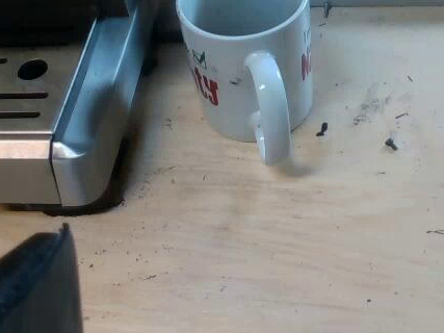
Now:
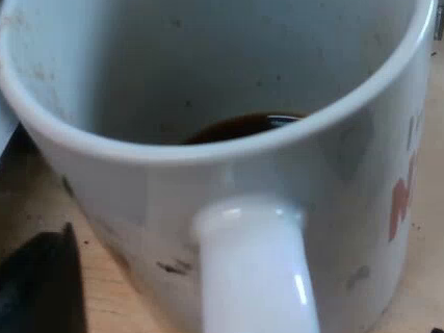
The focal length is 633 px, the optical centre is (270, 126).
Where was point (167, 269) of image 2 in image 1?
[233, 83]
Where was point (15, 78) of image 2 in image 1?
[189, 22]
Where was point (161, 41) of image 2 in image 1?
[213, 17]
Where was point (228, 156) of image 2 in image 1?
[253, 38]
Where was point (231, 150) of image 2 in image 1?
[254, 36]
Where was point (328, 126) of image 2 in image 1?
[279, 30]
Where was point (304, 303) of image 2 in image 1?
[275, 74]
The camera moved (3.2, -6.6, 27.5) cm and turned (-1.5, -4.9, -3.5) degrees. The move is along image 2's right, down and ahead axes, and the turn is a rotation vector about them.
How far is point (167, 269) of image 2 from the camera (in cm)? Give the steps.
Match in image 1: (233, 83)
Lens distortion: small
Corrected for the turn = (233, 83) rotated by (1.5, 4.9, 3.5) degrees = (290, 66)
Shift in y = 66 - 269 = -203 px
Pixels from centre = 66 - 126 = -60 px
Depth = (focal length · move down - pixels from centre · move ahead) / shift = (633 · (-6.6) - (-60) · 27.5) / (-203) = (-4177.8 - (-1650)) / (-203) = -2527.8 / (-203) = 12.5 cm
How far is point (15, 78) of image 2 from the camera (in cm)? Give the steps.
Match in image 1: (189, 22)
Lens distortion: small
Corrected for the turn = (189, 22) rotated by (1.5, 4.9, 3.5) degrees = (250, 3)
Shift in x = 250 - 15 = 235 px
Pixels from centre = 250 - 270 = -20 px
Depth = (focal length · move right - pixels from centre · move ahead) / shift = (633 · 3.2 - (-20) · 27.5) / 235 = (2025.6 - (-550)) / 235 = 2575.6 / 235 = 11.0 cm
